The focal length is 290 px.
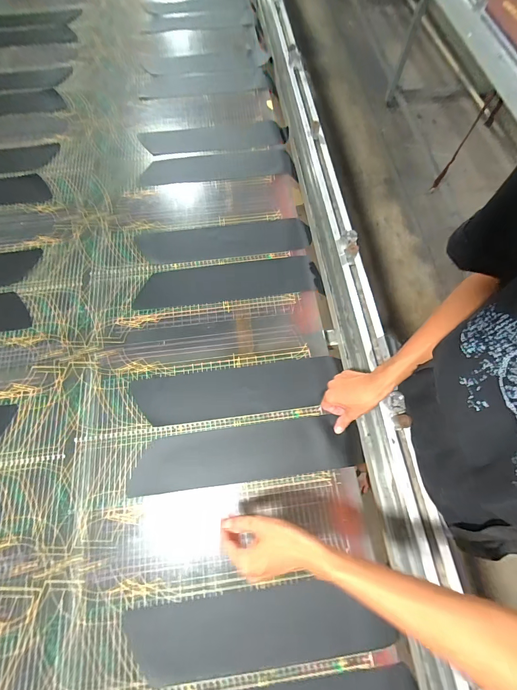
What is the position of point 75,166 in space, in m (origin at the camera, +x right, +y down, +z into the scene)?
(-0.534, -0.521, 0.860)

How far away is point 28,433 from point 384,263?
168.3 cm

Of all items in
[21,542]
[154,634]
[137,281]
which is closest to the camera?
[154,634]

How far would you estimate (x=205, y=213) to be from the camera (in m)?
0.799

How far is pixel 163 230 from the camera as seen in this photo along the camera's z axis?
2.545 ft

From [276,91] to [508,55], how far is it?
0.929 metres

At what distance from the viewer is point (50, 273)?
0.738m

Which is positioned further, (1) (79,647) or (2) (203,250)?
(2) (203,250)

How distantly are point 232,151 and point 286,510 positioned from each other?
963 mm

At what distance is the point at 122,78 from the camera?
3.313 feet

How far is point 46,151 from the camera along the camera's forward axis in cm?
87.6

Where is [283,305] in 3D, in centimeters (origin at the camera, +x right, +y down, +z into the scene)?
(6.0, -9.3, 69.6)

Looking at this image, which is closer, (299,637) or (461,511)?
(461,511)

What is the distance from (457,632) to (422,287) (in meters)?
1.547

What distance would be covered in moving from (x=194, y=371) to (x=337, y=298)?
0.373m

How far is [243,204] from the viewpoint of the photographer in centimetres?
80.0

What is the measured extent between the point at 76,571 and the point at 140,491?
0.161 metres

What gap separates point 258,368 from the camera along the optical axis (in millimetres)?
641

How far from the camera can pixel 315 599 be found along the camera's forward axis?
1.711 ft

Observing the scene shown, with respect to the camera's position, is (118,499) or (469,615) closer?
(469,615)

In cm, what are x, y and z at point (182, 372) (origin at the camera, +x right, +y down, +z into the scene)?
(-16.4, 5.9, 63.8)

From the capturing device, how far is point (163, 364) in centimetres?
64.6

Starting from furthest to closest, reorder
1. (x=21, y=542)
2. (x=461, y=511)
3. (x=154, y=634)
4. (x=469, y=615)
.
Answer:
1. (x=21, y=542)
2. (x=154, y=634)
3. (x=461, y=511)
4. (x=469, y=615)
